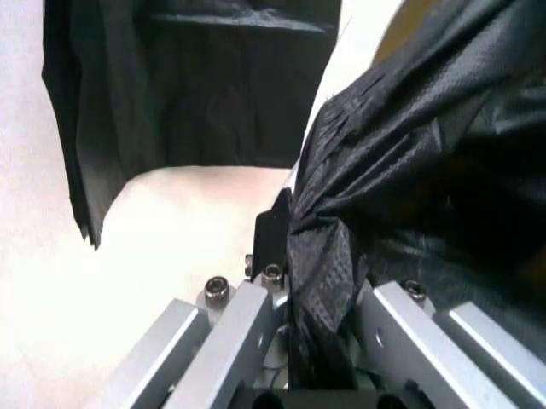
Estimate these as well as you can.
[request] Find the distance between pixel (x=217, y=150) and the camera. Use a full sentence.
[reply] The distance from the camera to pixel (x=217, y=150) comes out to 32.2 cm.
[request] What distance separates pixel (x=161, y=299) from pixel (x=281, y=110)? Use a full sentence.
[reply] Pixel (x=281, y=110) lies at a distance from pixel (x=161, y=299) of about 25.6 cm.
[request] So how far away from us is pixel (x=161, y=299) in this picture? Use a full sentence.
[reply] The estimated depth of pixel (x=161, y=299) from the camera is 38.3 cm.
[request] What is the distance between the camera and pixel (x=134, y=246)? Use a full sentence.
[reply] From the viewpoint of this photo, pixel (x=134, y=246) is 33.3 cm away.
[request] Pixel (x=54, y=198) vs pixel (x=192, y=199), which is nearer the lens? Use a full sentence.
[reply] Between pixel (x=54, y=198) and pixel (x=192, y=199), the lens is nearest to pixel (x=54, y=198).
